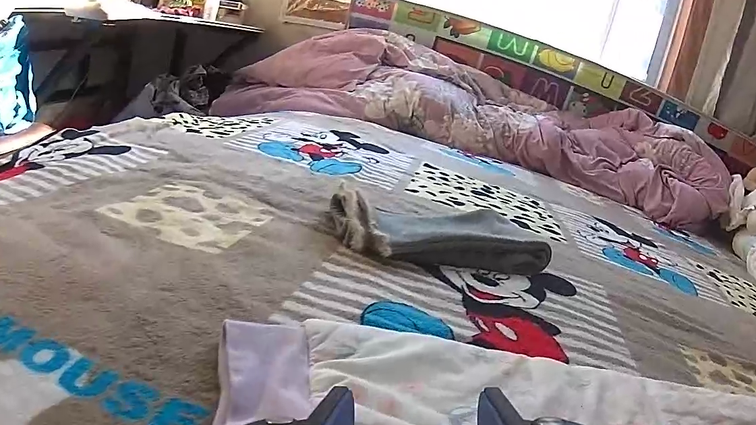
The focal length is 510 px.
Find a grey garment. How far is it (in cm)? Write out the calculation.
Pixel: (471, 240)
Edge pixels: (328, 212), (550, 257)
Size in the image = √((550 − 328)² + (257 − 212)²) = 227 px
True size ≈ 25.8 cm
Depth = focal length × true size ÷ size in the image = 510 × 25.8 ÷ 227 = 58.0 cm
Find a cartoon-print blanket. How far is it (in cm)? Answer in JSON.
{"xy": [59, 291], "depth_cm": 26.9}
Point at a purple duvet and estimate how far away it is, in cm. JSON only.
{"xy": [373, 75], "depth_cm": 145.8}
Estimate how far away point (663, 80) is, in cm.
168.1
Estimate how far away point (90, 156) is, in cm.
52.3
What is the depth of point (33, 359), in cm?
21.0
